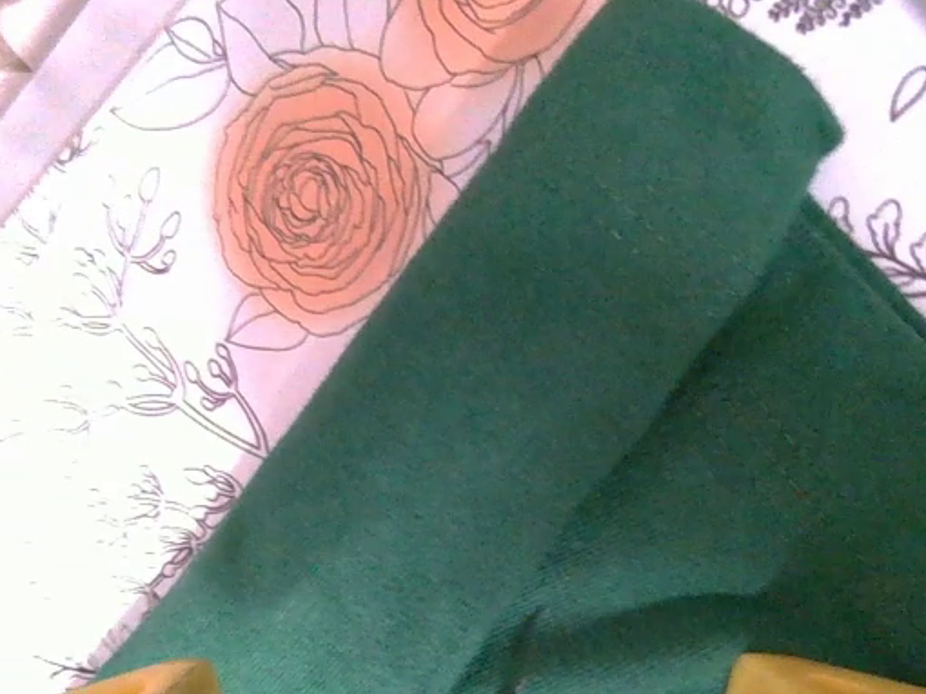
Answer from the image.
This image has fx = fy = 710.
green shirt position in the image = (x=647, y=529)
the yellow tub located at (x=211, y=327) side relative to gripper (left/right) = not visible
